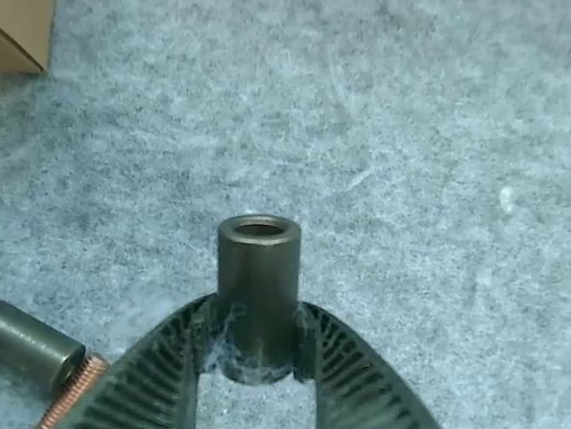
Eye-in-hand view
Looking at the point at [514, 293] and the dark grey cylindrical metal sleeve at [259, 272], what sits nearer the lens is the dark grey cylindrical metal sleeve at [259, 272].
By my estimate, the point at [238, 51] is 18.9 centimeters from the camera.
The point at [203, 315] lies at roughly 11.0 centimeters from the camera.
In camera coordinates, the point at [333, 105] has a depth of 18.5 centimeters.
Looking through the camera, the point at [9, 291] is about 17.7 centimeters away.
The point at [182, 262] lies at roughly 17.7 centimeters from the camera.
